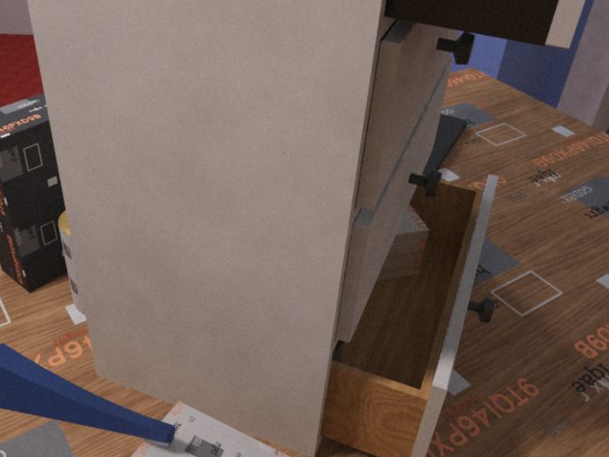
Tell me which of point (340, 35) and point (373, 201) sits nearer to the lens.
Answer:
point (340, 35)
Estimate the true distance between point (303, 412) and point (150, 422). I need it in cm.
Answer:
about 20.8 cm
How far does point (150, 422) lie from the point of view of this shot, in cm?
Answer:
about 39.0 cm
